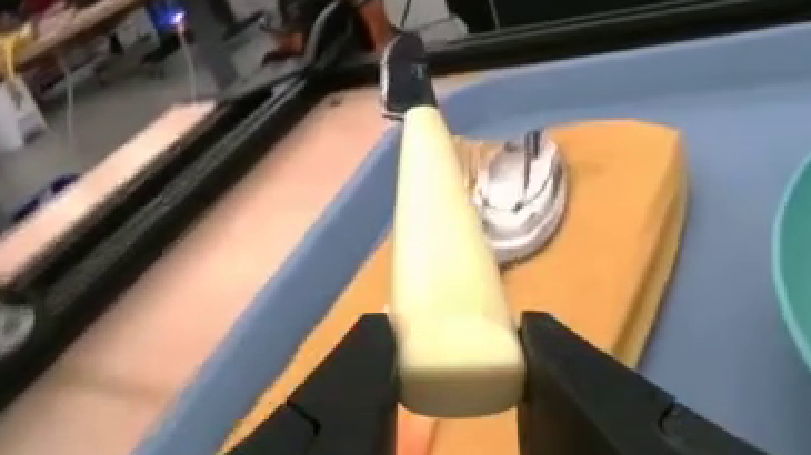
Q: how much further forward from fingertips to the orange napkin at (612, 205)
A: Around 0.159 metres
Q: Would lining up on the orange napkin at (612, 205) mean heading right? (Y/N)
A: Y
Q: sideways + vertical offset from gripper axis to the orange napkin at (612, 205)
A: Right by 0.076 metres, down by 0.033 metres
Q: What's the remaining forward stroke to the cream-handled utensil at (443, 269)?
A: Around 0.010 metres
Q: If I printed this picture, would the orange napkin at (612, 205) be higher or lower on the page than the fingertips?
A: Higher
